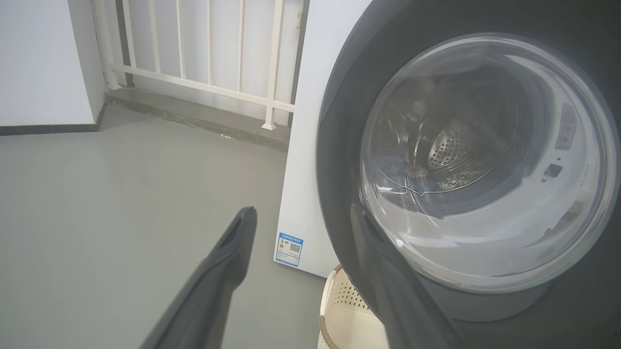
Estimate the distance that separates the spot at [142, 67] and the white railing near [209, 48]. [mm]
426 millimeters
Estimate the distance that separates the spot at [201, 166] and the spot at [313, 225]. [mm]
632 millimeters
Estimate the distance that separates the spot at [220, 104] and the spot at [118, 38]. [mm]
575 millimeters
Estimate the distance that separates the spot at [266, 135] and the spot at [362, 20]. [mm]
862 millimeters
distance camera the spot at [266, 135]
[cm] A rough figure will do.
115 centimeters
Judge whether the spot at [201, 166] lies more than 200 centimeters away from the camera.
no
